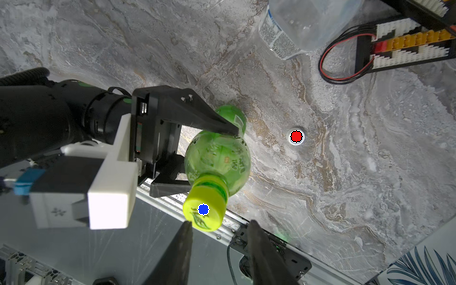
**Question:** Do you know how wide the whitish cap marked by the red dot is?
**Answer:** 3.3 cm

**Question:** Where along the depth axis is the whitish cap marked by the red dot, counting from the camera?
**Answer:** 30.3 cm

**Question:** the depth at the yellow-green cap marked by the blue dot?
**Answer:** 10.5 cm

